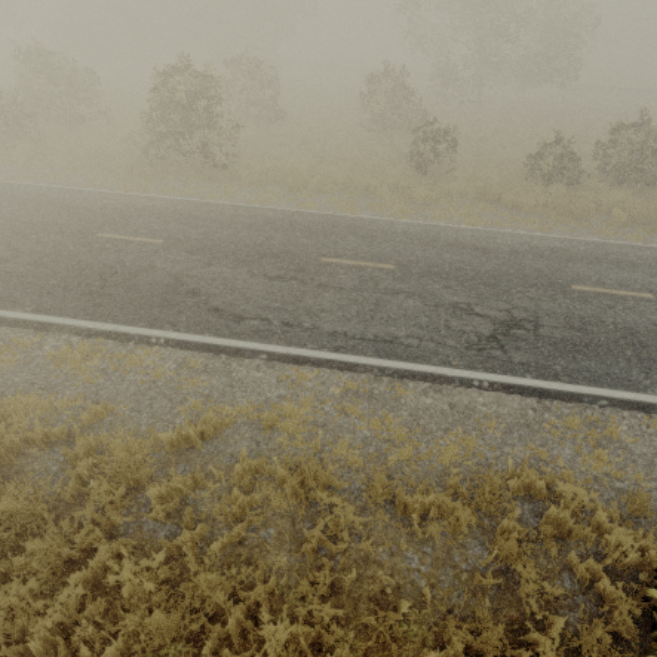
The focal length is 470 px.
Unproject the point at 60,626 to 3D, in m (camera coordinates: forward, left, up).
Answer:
(4.95, 2.65, -2.98)

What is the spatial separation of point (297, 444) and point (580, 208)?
13350 mm

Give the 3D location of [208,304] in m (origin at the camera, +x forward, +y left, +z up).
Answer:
(9.86, 2.37, 0.46)

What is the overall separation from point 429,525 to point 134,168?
57.0ft

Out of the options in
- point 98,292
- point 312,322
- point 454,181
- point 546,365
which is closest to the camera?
point 546,365

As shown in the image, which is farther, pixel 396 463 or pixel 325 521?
pixel 396 463

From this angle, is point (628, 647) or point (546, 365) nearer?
point (628, 647)

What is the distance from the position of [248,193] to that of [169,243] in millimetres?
5278

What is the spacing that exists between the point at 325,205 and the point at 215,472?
37.0ft

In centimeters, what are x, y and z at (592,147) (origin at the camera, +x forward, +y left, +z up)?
(2238, -1302, 888)

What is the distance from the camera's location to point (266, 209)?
14.8 m

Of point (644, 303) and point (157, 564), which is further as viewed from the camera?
point (644, 303)

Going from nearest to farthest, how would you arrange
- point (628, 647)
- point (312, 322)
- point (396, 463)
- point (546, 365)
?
1. point (628, 647)
2. point (396, 463)
3. point (546, 365)
4. point (312, 322)

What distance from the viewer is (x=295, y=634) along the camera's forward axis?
15.4ft

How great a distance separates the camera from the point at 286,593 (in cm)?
523

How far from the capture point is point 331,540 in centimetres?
562

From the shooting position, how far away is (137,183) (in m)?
17.4

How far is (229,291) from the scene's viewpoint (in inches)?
405

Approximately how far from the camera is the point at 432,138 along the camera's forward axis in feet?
59.7

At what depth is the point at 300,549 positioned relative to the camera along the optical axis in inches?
219

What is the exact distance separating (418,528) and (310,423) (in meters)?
2.44
